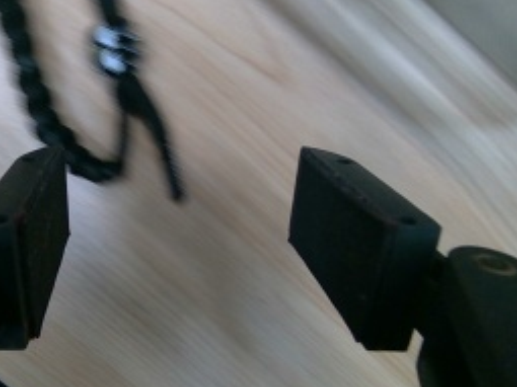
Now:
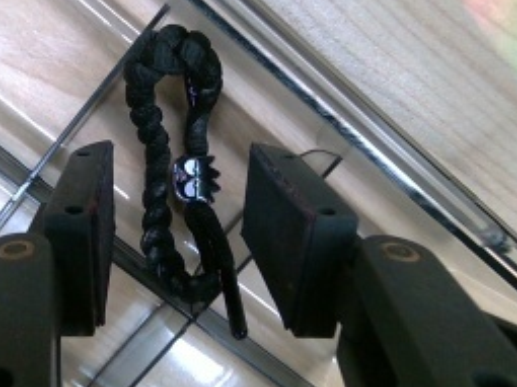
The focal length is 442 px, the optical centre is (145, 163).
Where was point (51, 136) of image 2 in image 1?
out of view
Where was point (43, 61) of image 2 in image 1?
out of view
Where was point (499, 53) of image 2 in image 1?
out of view
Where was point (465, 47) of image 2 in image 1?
out of view
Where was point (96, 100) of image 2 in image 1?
out of view
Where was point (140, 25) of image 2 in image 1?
out of view
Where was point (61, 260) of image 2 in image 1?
on the gripper
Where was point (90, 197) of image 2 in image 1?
on the gripper
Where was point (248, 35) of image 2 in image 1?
out of view
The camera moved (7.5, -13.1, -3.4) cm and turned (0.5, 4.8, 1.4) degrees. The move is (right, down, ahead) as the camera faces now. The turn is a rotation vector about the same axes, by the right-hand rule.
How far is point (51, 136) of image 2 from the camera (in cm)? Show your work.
Same point in image 1: out of view, so can't triangulate
Depth ≈ 13.8 cm
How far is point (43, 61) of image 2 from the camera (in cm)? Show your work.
Same point in image 1: out of view, so can't triangulate
Depth ≈ 13.3 cm
